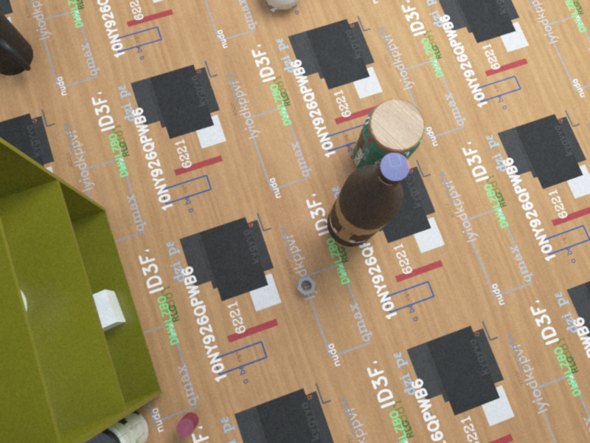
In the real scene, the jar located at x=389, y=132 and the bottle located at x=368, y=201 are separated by 0.16 m, point to point.
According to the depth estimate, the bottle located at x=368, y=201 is 0.59 m from the camera.
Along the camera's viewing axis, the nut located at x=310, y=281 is 0.78 m out.
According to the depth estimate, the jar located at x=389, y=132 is 0.70 m from the camera.
